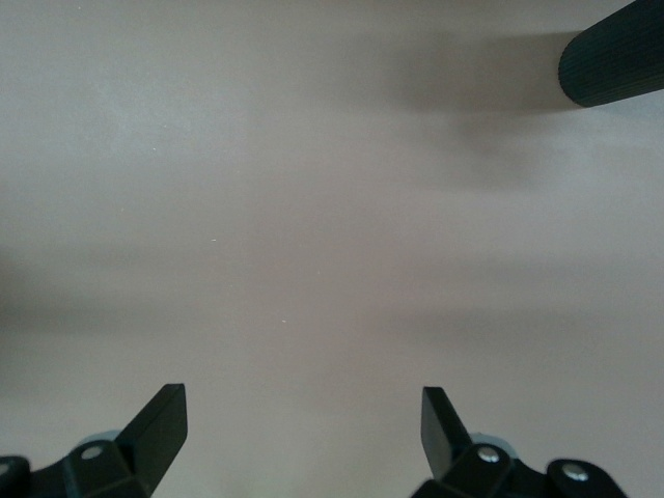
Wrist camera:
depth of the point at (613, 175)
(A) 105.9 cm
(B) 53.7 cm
B
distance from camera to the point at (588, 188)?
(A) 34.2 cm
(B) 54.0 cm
B
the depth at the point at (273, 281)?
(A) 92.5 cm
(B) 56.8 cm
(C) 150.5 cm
B
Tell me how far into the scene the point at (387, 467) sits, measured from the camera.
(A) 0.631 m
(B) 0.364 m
A
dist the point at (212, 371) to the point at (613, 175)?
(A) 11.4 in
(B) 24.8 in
B
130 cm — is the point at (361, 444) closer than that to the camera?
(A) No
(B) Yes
B
